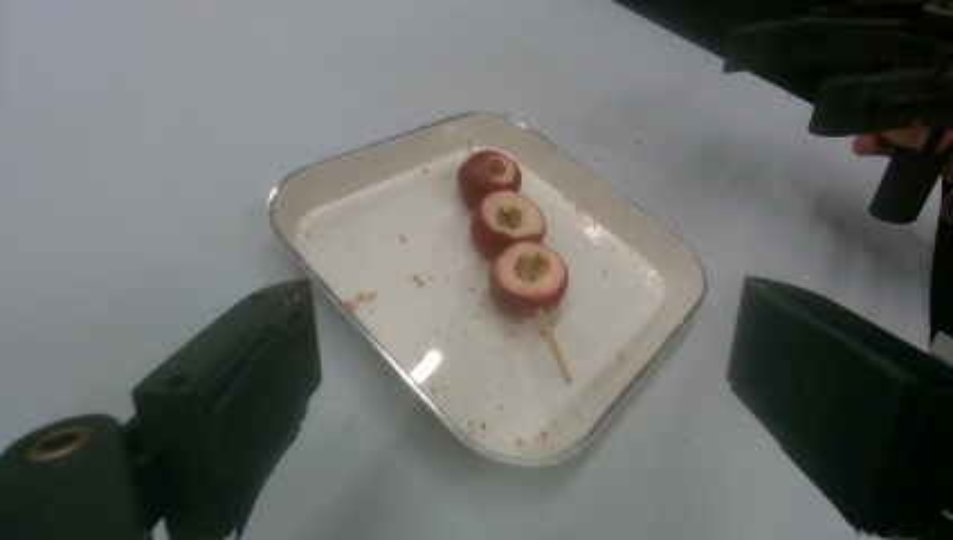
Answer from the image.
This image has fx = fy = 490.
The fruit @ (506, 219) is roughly 3 cm across.
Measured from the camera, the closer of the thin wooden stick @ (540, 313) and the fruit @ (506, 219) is the thin wooden stick.
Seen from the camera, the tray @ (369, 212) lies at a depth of 22 cm.
